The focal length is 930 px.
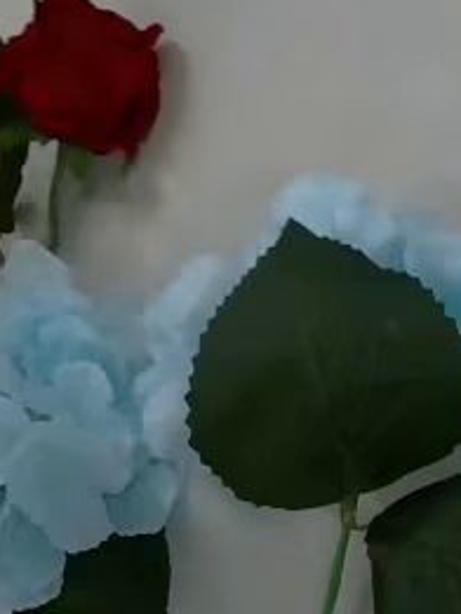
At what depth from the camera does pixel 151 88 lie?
0.454 m

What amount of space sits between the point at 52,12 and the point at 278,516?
25.7 cm

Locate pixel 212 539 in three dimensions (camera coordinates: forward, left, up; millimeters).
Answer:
(395, 8, -102)

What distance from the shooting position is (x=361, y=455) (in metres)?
0.265

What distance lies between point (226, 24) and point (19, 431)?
8.50 inches

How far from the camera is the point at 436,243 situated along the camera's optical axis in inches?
11.47

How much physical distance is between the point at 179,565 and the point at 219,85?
0.730 feet

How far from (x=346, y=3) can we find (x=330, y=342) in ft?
0.642

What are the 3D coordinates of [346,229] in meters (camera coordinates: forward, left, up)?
(0.305, -0.037, 0.024)

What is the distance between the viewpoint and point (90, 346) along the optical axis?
399mm

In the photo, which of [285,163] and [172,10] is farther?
[172,10]

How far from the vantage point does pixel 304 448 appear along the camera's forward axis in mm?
269

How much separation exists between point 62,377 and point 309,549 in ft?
0.408

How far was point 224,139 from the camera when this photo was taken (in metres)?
0.443

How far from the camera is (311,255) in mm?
289

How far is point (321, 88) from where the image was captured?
410 mm

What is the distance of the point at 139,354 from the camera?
43.7cm

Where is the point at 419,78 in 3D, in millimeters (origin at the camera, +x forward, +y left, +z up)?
(377, -74, 87)

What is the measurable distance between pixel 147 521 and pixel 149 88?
20.2 cm
